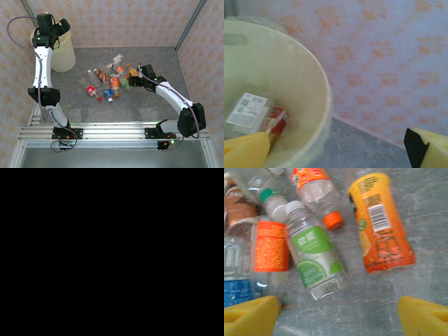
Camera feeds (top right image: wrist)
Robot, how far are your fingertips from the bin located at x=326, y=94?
15.3 centimeters.
